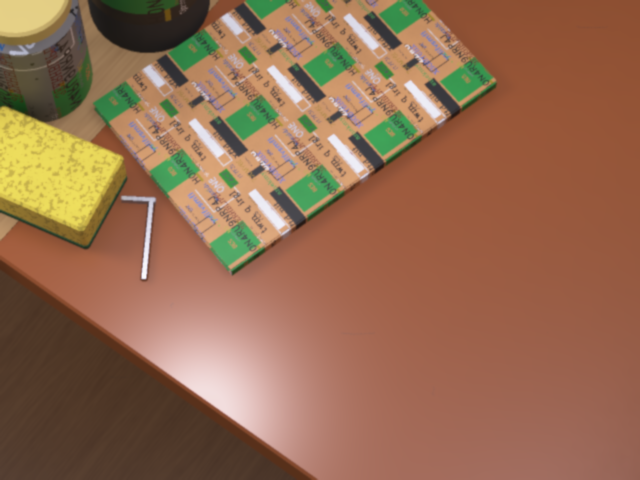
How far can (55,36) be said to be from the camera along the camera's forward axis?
1.177m

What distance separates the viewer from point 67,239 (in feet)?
4.033

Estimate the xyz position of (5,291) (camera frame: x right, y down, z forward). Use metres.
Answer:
(-0.381, 0.062, 2.191)

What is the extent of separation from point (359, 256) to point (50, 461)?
97.0 cm

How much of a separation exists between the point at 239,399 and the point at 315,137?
195mm

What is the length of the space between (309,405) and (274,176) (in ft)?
0.538

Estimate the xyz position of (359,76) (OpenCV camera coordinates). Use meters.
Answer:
(0.028, -0.116, 1.278)

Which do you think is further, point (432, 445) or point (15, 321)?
point (15, 321)

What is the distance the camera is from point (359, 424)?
46.71 inches

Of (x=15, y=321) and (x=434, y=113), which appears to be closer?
(x=434, y=113)

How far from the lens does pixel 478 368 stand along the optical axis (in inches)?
47.37

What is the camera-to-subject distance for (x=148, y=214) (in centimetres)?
123.9

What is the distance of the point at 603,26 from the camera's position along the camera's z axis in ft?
4.293

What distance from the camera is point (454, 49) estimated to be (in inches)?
50.68

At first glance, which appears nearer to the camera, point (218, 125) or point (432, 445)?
point (432, 445)

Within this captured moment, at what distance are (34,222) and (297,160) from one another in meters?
0.185

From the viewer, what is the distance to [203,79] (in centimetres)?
127.5
